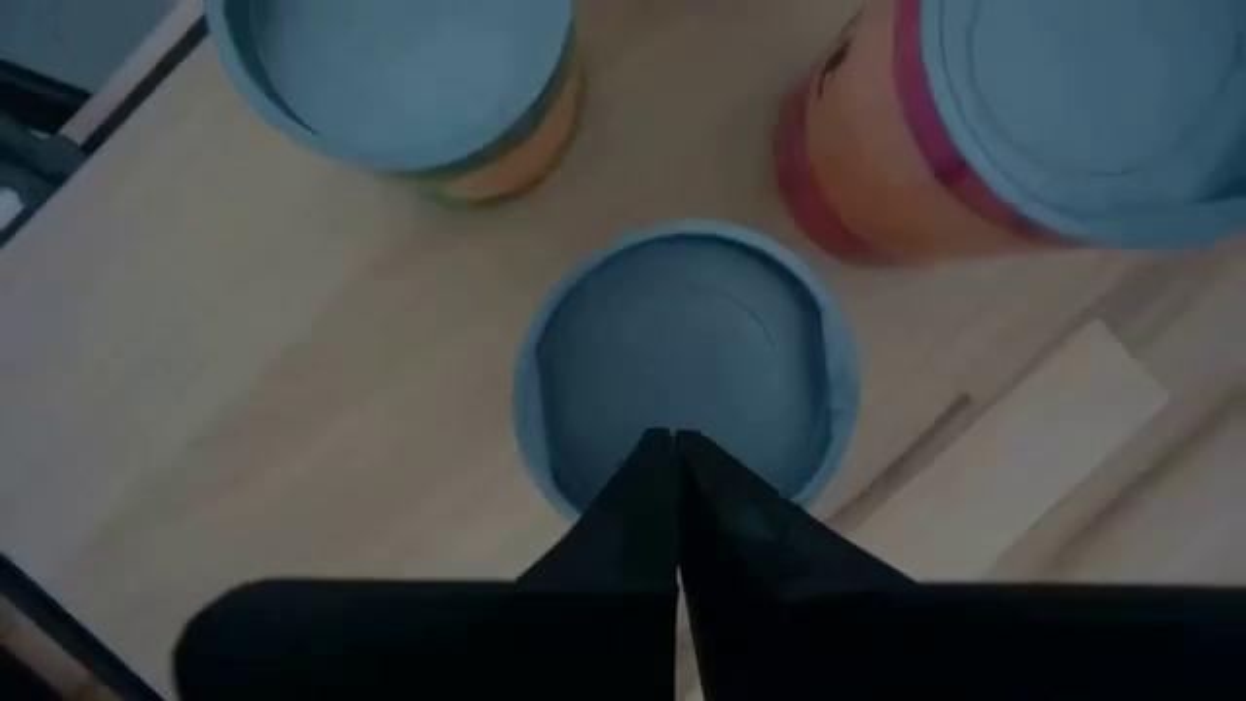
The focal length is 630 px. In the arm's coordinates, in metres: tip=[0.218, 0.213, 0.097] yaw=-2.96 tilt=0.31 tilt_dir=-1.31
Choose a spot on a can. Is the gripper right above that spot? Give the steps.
Can: at (680, 370)
Where the gripper would land: (671, 416)
Offset right in the image ≈ -0.001 m
Offset up in the image ≈ 0.016 m
Image right, in the arm's axes = (cos(yaw), sin(yaw)) = (cos(-2.96), sin(-2.96)) = (-0.984, -0.181)
Image up, in the arm's axes = (-sin(yaw), cos(yaw)) = (0.181, -0.984)
Move = offset right × image right + offset up × image up = -0.001 × (-0.984, -0.181) + 0.016 × (0.181, -0.984) = (0.004, -0.016) m
New position = tip + move = (0.218, 0.213) + (0.004, -0.016) = (0.222, 0.197) m
Distance to move = √(0.004² + (-0.016)²) = 0.016 m
Lined up (within 0.02 m)? 0.016 < 0.02, so yes
